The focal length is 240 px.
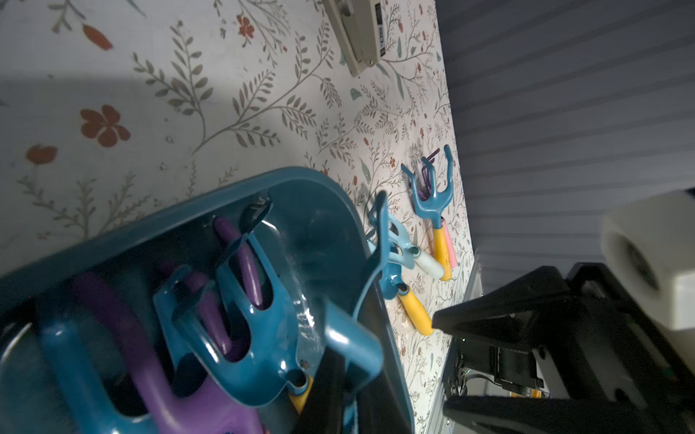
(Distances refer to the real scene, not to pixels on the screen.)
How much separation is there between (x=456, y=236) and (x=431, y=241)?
6.49 inches

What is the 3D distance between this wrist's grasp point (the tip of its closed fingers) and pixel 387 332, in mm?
86

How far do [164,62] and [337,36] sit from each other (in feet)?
0.550

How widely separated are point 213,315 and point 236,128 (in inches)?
4.12

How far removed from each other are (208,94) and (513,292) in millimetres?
228

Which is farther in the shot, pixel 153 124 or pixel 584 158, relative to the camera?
pixel 584 158

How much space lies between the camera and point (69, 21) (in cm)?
10.1

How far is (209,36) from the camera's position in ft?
0.472

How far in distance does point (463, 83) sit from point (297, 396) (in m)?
0.659

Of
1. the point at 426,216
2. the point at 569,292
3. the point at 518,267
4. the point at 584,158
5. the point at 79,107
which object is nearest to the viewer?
the point at 79,107

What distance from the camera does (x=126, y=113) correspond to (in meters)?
0.113

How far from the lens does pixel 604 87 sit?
455 mm

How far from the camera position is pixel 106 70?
0.109 metres

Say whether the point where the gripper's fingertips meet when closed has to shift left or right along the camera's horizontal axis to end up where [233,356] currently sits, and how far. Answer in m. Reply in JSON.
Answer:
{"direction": "left", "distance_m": 0.059}

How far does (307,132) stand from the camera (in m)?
0.204

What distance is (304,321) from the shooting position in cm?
18.9

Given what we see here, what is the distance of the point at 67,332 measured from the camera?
0.093m

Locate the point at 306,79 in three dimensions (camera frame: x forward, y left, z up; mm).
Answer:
(205, 34, 108)

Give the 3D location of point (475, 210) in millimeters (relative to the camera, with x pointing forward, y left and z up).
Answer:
(676, -356, 17)

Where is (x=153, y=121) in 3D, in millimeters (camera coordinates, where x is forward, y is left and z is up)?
(121, 97, 45)

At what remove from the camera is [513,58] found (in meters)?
0.511

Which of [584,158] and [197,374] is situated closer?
[197,374]

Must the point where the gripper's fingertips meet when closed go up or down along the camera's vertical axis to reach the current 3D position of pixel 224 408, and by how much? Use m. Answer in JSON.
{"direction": "down", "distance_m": 0.038}

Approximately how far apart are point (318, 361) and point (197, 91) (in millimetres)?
195

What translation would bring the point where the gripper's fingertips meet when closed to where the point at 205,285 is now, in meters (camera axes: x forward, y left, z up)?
(0.019, 0.067, 0.020)

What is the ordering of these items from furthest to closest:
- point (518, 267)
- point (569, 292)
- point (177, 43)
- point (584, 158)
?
point (518, 267) > point (584, 158) > point (569, 292) > point (177, 43)

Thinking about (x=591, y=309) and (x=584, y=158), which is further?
(x=584, y=158)
